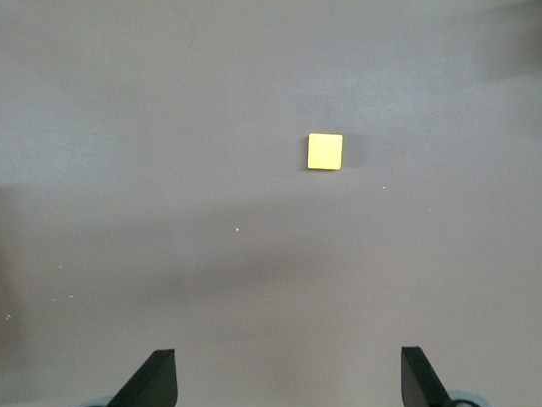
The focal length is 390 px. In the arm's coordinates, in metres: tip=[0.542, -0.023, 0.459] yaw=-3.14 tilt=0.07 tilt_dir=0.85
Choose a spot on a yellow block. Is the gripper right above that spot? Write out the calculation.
Yellow block: pixel (324, 147)
Spot straight below the gripper: (317, 205)
Gap right in the picture ≈ 0.012 m
Gap up in the picture ≈ 0.092 m
Picture right, in the arm's axes = (cos(yaw), sin(yaw)) = (cos(-3.14), sin(-3.14)) = (-1.000, -0.002)
Picture up, in the arm's axes = (-sin(yaw), cos(yaw)) = (0.002, -1.000)
Move = gap right · picture right + gap up · picture up = 0.012 · (-1.000, -0.002) + 0.092 · (0.002, -1.000) = (-0.012, -0.092) m
New position = tip + move = (0.542, -0.023) + (-0.012, -0.092) = (0.530, -0.115) m
Distance to move = √((-0.012)² + (-0.092)²) = 0.093 m
Lined up (within 0.02 m)? 0.093 ≥ 0.02, so no
